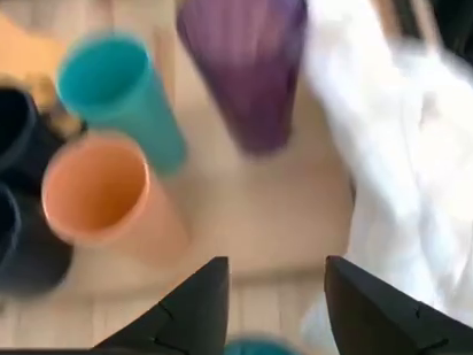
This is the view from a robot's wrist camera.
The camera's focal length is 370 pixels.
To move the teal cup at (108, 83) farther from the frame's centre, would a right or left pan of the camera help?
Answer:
Right.
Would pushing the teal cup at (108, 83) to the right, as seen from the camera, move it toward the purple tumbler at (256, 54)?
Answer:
Yes.
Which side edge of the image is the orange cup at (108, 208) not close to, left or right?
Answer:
Right.
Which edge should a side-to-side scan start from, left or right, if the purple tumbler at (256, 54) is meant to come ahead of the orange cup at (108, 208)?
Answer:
Right.
